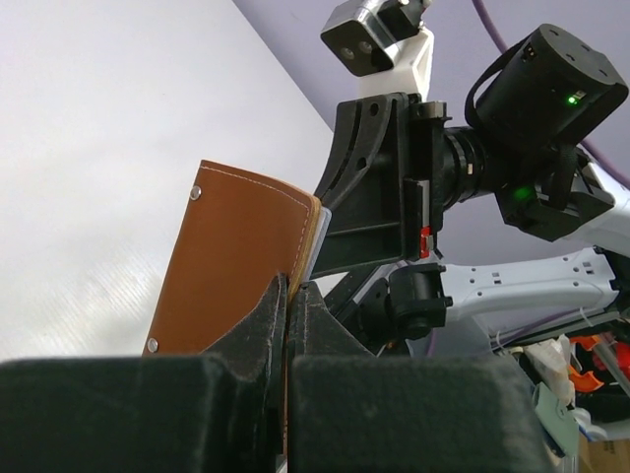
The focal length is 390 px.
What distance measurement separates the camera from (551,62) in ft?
0.730

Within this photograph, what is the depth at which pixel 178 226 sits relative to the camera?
0.471m

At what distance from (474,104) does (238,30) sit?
2.077ft

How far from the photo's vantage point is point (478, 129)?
0.885 ft

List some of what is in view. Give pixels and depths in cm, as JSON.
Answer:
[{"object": "leather cover", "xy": [236, 260], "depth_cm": 16.0}]

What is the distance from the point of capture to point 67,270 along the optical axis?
0.372 m

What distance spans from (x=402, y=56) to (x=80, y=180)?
14.39 inches

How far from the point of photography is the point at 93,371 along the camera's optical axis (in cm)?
3.3

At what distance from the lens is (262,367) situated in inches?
2.68

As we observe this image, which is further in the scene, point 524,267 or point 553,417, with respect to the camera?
point 553,417

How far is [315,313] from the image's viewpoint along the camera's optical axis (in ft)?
0.338

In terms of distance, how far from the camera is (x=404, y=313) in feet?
1.592

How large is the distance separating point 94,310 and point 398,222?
309 mm

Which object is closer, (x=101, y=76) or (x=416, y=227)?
(x=416, y=227)

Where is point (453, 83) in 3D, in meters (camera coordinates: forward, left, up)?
(0.665, -0.236, 0.274)

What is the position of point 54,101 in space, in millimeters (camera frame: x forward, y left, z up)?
(443, 306, 163)

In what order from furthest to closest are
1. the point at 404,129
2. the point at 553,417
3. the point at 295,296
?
the point at 553,417, the point at 404,129, the point at 295,296

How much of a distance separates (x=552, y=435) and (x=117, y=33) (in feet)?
3.156
